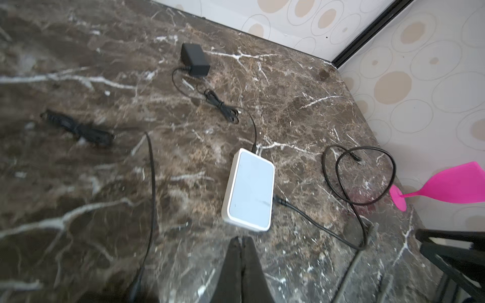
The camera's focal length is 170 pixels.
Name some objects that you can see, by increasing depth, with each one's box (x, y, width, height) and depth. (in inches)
1. black cable: [125, 131, 31, 171]; 6.6 in
2. black cable: [40, 109, 74, 38]; 8.0 in
3. white rectangular box: [221, 148, 54, 83]; 9.4 in
4. black power adapter: [181, 43, 29, 35]; 11.8 in
5. black cable: [172, 67, 85, 87]; 12.3 in

